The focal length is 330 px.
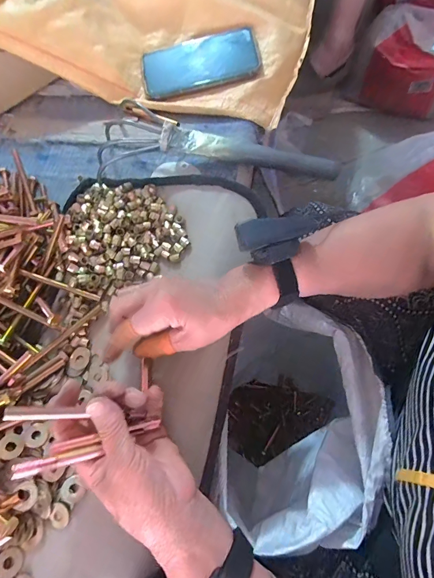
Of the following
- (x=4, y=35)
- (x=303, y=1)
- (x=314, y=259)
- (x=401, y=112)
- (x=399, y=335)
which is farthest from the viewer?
(x=401, y=112)

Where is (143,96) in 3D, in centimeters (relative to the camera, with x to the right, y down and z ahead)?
(-10.4, -27.2, 46.8)

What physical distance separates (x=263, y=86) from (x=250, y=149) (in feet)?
0.357

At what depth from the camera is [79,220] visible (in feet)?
1.265

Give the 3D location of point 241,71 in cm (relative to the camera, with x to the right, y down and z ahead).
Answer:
(3.3, -29.6, 45.1)

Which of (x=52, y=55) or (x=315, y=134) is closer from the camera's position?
(x=52, y=55)

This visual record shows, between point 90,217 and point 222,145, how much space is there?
177mm

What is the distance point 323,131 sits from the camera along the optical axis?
3.423ft

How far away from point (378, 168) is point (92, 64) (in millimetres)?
618

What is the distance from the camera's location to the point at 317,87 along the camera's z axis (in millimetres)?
998

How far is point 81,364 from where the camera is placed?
0.348 m

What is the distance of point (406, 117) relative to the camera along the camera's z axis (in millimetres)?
1020

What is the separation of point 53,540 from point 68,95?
0.571m

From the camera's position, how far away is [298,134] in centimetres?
103.2

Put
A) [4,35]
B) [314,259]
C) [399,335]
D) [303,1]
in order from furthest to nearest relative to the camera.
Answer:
1. [303,1]
2. [4,35]
3. [399,335]
4. [314,259]

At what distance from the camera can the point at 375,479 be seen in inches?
13.44

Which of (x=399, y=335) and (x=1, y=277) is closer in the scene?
(x=1, y=277)

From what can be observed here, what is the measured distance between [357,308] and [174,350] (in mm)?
229

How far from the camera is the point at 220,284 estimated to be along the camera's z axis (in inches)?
12.23

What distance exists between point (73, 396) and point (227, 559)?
0.175 metres

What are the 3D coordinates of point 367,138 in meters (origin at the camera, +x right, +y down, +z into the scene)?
(0.459, -0.459, 1.014)

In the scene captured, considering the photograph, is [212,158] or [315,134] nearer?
[212,158]

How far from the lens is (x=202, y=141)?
397 mm
